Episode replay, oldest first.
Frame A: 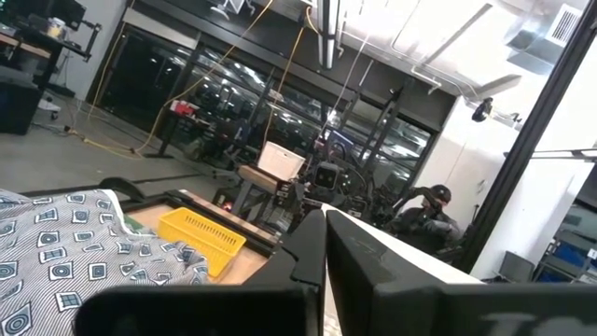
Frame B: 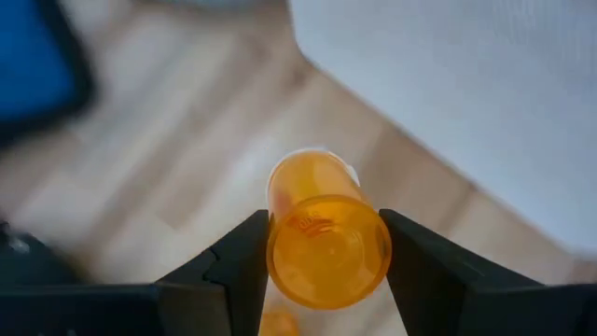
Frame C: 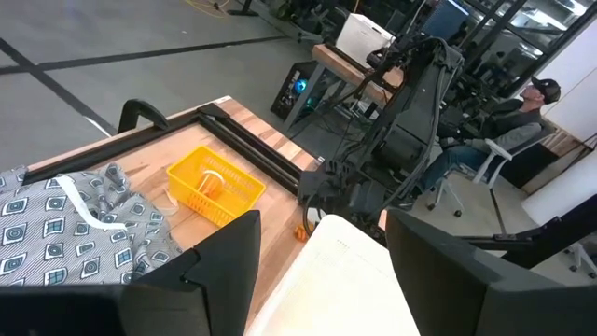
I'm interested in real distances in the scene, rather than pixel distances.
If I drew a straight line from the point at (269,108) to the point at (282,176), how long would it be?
Somewhere around 2.28 m.
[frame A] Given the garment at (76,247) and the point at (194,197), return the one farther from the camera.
Probably the point at (194,197).
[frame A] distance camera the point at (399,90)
It's 4.49 m away.
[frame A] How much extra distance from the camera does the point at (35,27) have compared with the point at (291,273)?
It's 3.25 m farther away.
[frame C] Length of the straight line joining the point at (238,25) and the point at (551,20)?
Close to 4.03 m.
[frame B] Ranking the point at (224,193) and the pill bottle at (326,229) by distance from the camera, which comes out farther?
The point at (224,193) is deeper.
